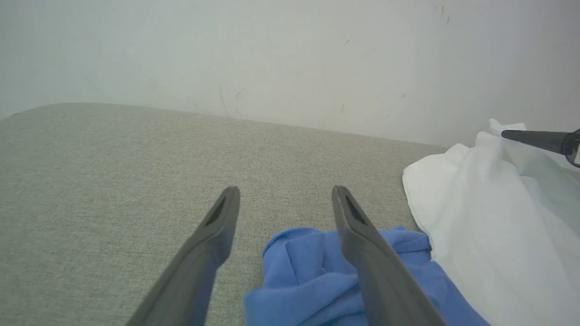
> how far away is the pale wall located at (276, 50) from the camera in this shot
45.3 centimetres
> Tell me the distance from the viewpoint to pixel (159, 218).
18.2 centimetres
> depth of pixel (467, 79)
48.2 centimetres
> Could you work out the distance between pixel (396, 29) and the pale wall located at (276, 50)?
23.1 centimetres
> What is the depth value of pixel (396, 29)?
42.8 centimetres
> How far is pixel (37, 295) away from pixel (159, 218)?
7.8 centimetres
> Please report the distance between the lens and pixel (280, 195).
21.6 centimetres
